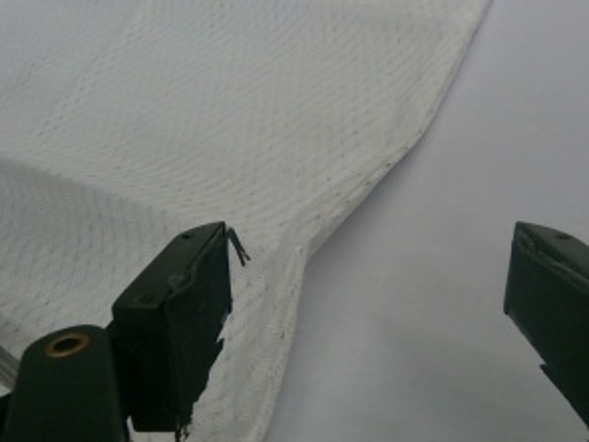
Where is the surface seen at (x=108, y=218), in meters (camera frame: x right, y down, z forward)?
(-0.081, -0.001, 0.197)

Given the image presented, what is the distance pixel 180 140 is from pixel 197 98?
2.8cm

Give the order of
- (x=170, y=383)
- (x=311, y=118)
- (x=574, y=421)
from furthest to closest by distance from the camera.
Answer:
(x=311, y=118) > (x=574, y=421) > (x=170, y=383)

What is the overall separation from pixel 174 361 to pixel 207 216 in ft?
0.392

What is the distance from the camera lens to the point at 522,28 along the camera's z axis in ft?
0.700

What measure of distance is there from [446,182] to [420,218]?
0.021m

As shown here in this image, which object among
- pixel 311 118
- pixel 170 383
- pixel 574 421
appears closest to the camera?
pixel 170 383

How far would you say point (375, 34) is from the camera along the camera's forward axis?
228mm

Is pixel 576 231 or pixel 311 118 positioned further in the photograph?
pixel 311 118

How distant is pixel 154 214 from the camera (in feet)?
0.637

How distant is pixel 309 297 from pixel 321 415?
4.1 centimetres

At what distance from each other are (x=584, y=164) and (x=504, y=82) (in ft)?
0.180

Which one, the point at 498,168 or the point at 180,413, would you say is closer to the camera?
the point at 180,413

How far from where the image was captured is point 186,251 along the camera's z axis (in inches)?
3.49

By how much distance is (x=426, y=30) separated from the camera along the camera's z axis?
8.77 inches

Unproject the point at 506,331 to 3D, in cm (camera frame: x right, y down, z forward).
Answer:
(7.3, 3.8, 14.3)

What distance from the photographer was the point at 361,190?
18.1 centimetres

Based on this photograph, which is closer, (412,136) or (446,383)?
(446,383)

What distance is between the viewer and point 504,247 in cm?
15.8

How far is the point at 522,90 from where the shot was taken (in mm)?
194

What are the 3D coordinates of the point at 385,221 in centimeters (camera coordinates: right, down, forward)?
(3.7, 0.0, 17.3)

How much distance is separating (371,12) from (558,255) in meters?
0.201

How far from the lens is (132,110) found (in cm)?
23.2
